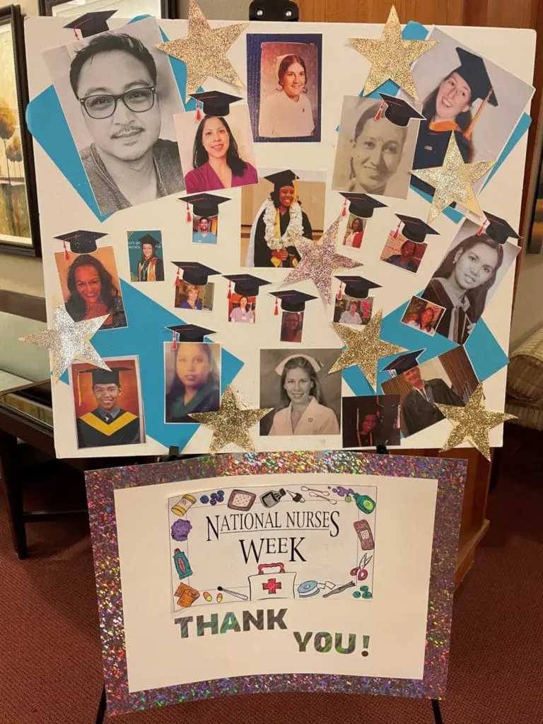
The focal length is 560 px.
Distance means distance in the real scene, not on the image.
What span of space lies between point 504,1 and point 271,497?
3.96ft

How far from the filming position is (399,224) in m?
0.84

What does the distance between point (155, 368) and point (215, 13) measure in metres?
1.19

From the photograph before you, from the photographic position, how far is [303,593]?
967mm

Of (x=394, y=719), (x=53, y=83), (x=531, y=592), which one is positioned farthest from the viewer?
(x=531, y=592)

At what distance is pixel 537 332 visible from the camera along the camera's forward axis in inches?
97.7

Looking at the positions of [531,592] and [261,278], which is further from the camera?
[531,592]

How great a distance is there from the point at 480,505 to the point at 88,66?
1.72 meters

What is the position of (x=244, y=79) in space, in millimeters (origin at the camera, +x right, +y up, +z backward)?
(-38, 399, -789)

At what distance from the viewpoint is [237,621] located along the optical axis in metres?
0.96

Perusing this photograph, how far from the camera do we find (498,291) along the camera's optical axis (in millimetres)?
876

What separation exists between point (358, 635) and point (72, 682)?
3.15 ft

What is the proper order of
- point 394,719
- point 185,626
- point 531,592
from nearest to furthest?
point 185,626 → point 394,719 → point 531,592

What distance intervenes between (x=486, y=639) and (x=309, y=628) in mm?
969

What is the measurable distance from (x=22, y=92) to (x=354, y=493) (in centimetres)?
214

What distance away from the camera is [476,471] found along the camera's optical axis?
1.80 metres

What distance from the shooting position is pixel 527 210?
2.51m

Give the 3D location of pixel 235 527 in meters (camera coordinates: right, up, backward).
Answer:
(-0.06, -0.28, -0.94)

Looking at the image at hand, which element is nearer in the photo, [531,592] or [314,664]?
[314,664]

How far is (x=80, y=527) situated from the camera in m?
2.15

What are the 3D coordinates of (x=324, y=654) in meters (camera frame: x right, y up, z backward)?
(0.09, -0.51, -0.98)

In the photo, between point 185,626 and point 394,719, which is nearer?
point 185,626

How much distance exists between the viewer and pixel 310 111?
80 cm
